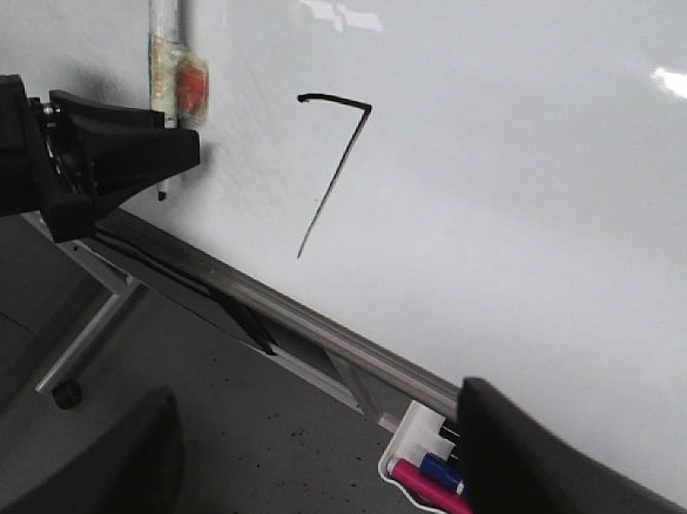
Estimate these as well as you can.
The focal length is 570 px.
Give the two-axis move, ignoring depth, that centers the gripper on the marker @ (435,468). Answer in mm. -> right 93 mm, down 223 mm
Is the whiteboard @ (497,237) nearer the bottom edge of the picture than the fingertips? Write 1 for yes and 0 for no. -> 0
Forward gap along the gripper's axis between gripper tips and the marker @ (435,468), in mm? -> 256 mm
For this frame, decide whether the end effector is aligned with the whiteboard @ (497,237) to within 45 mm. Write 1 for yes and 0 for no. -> 0
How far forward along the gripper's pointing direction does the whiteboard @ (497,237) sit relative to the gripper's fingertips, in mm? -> 154 mm
